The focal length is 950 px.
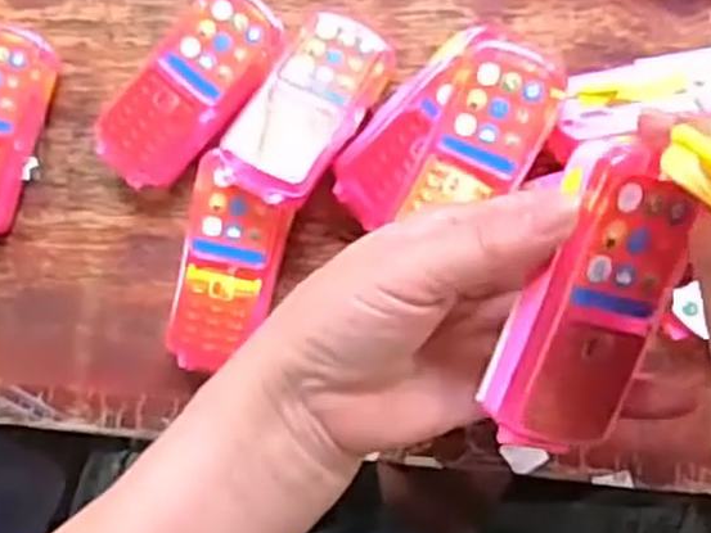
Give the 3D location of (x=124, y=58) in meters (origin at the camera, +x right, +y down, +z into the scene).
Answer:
(-0.117, -0.105, 0.474)

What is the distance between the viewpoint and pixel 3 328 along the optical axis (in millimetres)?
451

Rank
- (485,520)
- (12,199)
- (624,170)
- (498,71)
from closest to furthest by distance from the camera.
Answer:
(624,170) → (498,71) → (12,199) → (485,520)

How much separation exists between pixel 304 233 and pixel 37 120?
0.457 feet

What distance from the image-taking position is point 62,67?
47.2 centimetres

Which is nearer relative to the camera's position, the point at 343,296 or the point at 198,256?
the point at 343,296

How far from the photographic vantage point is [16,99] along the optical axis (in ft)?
1.451

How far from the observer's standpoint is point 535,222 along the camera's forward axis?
11.57 inches

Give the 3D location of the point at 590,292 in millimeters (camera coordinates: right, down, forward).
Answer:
(72, 8, 300)

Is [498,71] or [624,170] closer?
[624,170]

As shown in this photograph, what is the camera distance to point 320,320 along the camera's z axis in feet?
1.022

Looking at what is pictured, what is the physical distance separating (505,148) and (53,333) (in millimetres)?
230

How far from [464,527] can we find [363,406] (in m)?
0.311

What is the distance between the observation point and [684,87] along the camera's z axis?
0.427 metres

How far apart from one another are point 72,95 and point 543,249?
0.280 meters

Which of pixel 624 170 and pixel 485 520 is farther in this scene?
pixel 485 520

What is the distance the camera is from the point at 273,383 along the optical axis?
1.043ft

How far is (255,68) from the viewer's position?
440 millimetres

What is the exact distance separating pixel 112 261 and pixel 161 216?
33 millimetres

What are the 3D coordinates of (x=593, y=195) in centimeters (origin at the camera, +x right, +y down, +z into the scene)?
(7.0, -2.1, 29.1)

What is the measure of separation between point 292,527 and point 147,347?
0.510 ft

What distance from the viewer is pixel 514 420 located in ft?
1.017

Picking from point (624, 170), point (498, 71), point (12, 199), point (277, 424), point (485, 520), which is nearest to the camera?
point (624, 170)
